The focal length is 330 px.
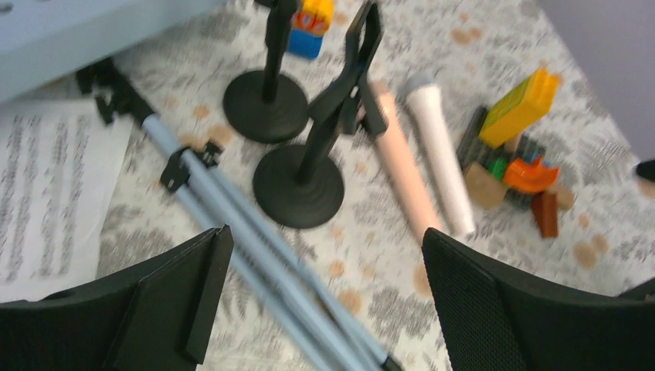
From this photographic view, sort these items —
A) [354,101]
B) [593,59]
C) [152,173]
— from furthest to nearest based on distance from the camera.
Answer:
[593,59] → [152,173] → [354,101]

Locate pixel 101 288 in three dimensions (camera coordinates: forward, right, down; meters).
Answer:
(0.078, -0.054, 0.024)

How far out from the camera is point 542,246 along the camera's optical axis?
0.464 metres

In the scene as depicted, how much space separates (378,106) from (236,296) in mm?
246

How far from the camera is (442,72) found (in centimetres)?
53.9

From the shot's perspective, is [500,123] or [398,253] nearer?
[398,253]

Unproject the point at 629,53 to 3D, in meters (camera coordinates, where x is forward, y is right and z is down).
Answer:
(0.618, 0.565, -0.254)

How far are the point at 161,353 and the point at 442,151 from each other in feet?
1.349

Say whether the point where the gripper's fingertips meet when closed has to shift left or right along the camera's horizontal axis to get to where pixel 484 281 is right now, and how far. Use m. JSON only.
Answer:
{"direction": "right", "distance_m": 0.044}

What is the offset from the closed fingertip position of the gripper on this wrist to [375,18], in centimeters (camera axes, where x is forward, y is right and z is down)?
(4.4, 2.9, -11.9)

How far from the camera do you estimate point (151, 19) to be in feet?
1.079

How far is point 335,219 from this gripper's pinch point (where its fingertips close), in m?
0.252

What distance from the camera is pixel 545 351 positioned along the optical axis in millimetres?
64

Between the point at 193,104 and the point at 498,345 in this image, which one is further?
the point at 193,104

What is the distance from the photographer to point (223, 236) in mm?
139

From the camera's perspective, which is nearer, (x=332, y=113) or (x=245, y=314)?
(x=332, y=113)

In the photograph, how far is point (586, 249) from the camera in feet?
1.578

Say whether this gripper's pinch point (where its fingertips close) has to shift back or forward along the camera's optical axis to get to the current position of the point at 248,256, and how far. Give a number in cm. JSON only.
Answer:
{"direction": "forward", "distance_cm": 20.7}

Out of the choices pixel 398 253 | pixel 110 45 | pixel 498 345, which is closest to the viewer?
pixel 498 345

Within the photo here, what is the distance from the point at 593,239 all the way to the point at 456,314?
1.712ft

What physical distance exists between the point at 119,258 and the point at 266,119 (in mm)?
218

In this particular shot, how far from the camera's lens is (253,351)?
12.93 inches

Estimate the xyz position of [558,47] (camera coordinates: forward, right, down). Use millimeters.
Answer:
(646, 452, -278)

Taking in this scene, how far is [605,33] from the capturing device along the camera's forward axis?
643 mm

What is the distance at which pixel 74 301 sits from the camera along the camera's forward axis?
0.207 ft

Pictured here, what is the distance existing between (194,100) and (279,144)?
118 mm

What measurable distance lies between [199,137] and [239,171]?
63 mm
